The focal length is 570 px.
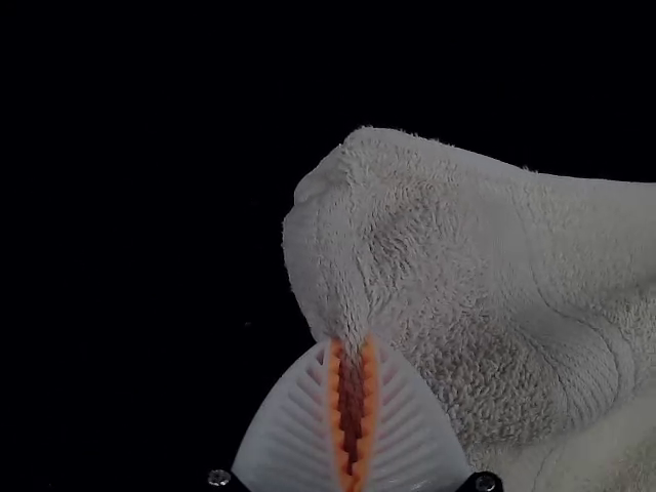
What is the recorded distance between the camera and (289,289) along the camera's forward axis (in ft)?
0.692
